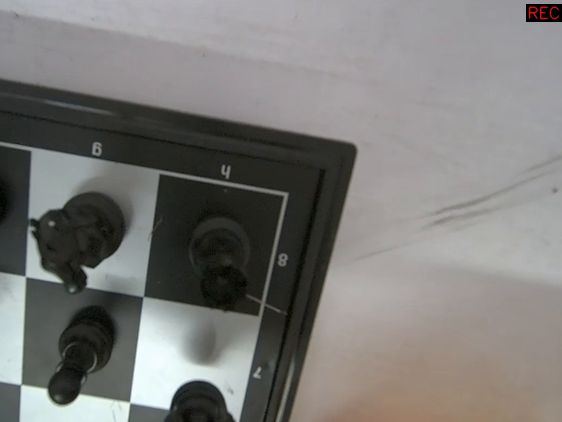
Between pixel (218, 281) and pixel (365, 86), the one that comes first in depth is pixel (218, 281).
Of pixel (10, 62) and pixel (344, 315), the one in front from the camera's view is pixel (10, 62).
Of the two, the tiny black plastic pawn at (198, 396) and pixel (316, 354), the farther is pixel (316, 354).
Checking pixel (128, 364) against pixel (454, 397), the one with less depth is pixel (128, 364).
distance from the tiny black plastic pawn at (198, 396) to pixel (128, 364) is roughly 0.030 m
